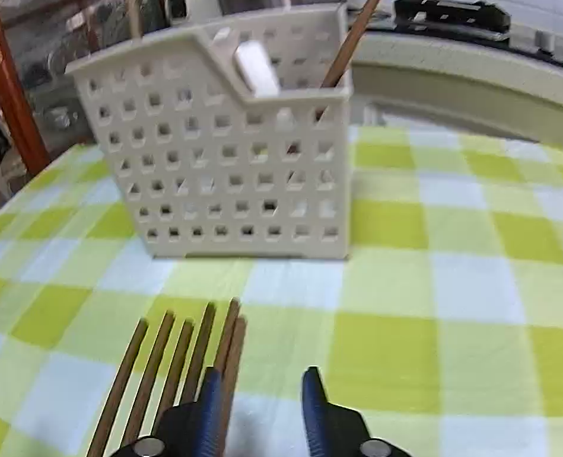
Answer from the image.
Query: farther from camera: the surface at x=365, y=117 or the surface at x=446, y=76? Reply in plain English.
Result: Of the surface at x=365, y=117 and the surface at x=446, y=76, the one with the larger depth is the surface at x=365, y=117.
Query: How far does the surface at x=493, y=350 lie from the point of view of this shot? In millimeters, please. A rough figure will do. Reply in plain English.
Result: The picture puts the surface at x=493, y=350 at a depth of 160mm.
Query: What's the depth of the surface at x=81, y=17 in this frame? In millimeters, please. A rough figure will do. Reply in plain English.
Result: The camera sees the surface at x=81, y=17 at a depth of 975mm.
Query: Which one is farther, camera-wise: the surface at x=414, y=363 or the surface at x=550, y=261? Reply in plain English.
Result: Of the pair the surface at x=414, y=363 and the surface at x=550, y=261, the one farther out is the surface at x=550, y=261.
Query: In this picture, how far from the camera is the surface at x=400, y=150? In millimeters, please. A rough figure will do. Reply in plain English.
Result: Along the camera's viewing axis, the surface at x=400, y=150 is 352mm out.
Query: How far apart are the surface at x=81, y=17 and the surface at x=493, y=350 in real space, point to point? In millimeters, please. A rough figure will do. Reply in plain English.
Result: The surface at x=81, y=17 and the surface at x=493, y=350 sit about 1389mm from each other.
